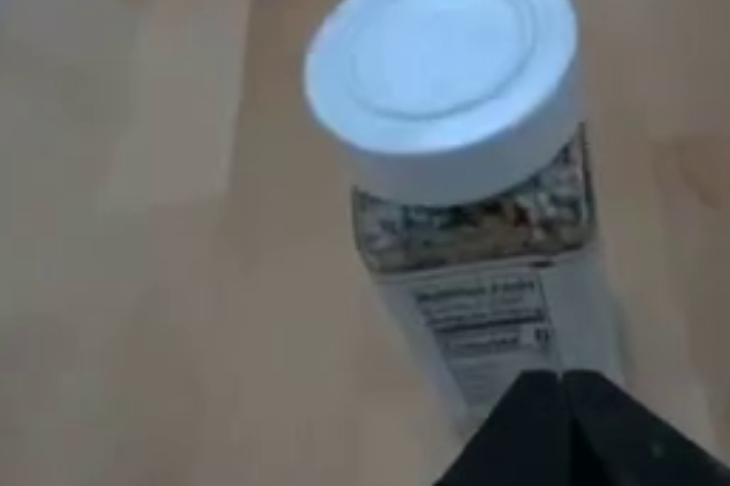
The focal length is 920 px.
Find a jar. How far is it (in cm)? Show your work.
Pixel: (444, 52)
Opposite edges: (349, 224), (588, 150)
Size in pixels = √((588 − 349)² + (224 − 150)²) = 250 px
Real size ≈ 4.4 cm
Distance from the camera = focal length × real size ÷ size in pixels = 920 × 4.4 ÷ 250 = 16.2 cm
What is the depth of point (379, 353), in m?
0.244
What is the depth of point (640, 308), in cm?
23.7
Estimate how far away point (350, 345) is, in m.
0.247
